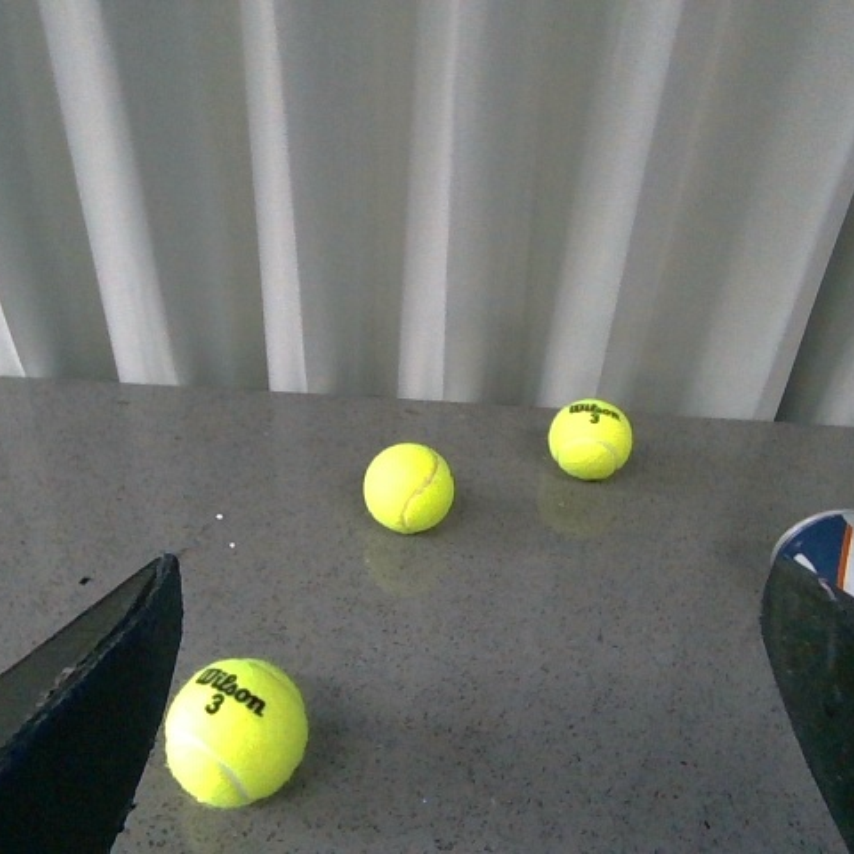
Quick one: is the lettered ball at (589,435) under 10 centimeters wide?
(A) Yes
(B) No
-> A
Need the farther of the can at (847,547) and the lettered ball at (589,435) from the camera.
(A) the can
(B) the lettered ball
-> B
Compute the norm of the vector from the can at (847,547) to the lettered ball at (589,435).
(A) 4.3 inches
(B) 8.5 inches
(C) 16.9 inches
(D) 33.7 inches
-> B
